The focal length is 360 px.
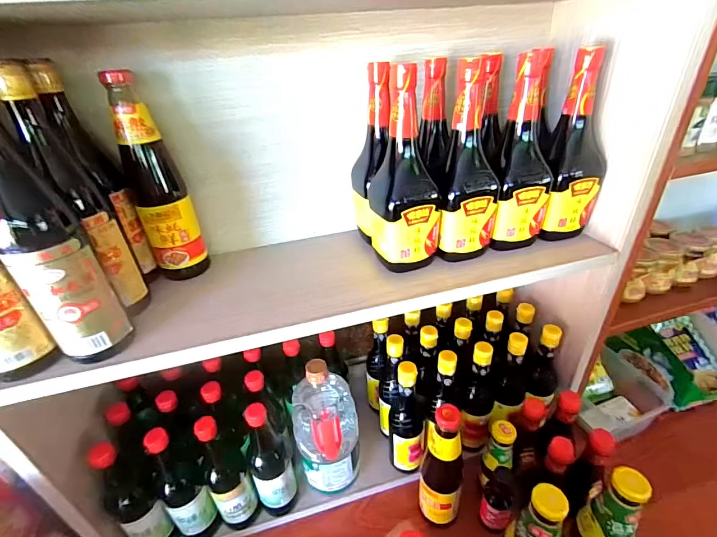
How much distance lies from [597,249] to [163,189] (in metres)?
0.640

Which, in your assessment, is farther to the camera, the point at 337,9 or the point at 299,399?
the point at 299,399

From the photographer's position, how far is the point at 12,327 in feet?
1.165

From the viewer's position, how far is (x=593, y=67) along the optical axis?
48.3 centimetres

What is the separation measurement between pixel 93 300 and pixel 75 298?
0.053ft

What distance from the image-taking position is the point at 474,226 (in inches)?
19.87

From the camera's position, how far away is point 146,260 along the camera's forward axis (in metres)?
0.510

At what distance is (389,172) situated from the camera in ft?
1.534

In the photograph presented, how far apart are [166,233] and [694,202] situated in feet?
3.829

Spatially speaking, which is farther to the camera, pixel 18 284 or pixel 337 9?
pixel 337 9

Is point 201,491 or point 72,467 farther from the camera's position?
point 201,491

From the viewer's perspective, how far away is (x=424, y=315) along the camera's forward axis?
770 millimetres

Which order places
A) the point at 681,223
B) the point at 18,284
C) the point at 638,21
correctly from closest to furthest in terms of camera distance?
the point at 18,284, the point at 638,21, the point at 681,223

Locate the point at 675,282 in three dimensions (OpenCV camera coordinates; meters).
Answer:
(0.626, 0.028, 0.711)

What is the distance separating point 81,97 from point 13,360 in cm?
33.5

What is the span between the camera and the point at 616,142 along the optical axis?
51.6 cm

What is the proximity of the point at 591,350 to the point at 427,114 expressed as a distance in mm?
498

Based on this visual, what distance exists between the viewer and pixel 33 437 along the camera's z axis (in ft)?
1.518

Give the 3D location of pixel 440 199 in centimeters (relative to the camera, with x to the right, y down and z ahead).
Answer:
(11.1, -9.3, 48.4)

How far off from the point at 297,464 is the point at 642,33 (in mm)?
867

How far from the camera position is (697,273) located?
70.5 centimetres

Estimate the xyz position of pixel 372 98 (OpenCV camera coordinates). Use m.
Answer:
(0.020, -0.243, 0.513)

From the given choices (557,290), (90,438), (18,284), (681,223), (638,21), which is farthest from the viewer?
(681,223)
